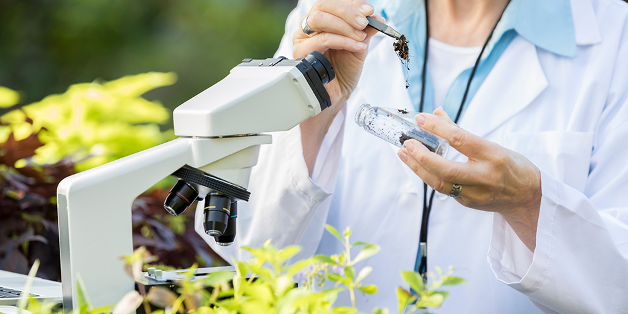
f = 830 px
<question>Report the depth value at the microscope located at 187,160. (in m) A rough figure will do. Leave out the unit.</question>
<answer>0.54</answer>
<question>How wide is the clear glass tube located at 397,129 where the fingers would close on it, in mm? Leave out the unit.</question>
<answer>22</answer>
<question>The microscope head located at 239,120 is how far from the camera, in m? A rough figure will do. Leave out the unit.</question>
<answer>0.55</answer>
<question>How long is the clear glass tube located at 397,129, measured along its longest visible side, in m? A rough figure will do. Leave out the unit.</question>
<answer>0.08</answer>
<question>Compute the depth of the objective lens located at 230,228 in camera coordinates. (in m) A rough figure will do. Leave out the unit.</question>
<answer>0.58</answer>
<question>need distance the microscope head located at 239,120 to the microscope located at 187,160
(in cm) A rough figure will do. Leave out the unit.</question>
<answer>4</answer>
